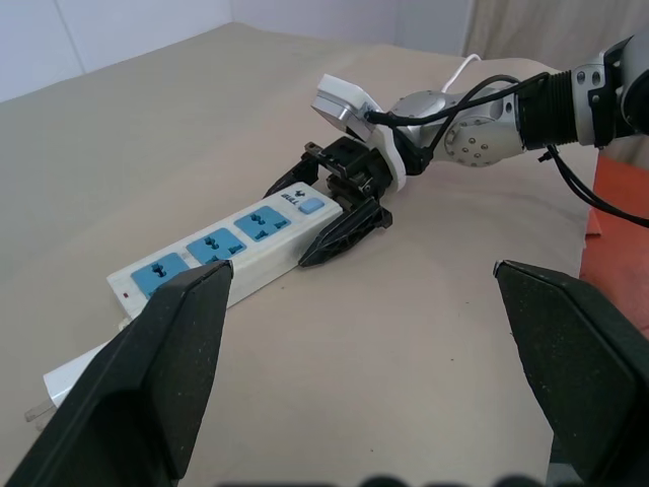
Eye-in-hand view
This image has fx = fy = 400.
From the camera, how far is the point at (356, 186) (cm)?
Depth: 33.4 cm.
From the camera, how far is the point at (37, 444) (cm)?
Depth: 5.3 cm.
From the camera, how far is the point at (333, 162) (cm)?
Depth: 34.1 cm.
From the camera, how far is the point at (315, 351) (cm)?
Depth: 27.5 cm.
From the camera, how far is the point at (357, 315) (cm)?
Depth: 29.7 cm.
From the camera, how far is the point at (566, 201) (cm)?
Depth: 38.6 cm.
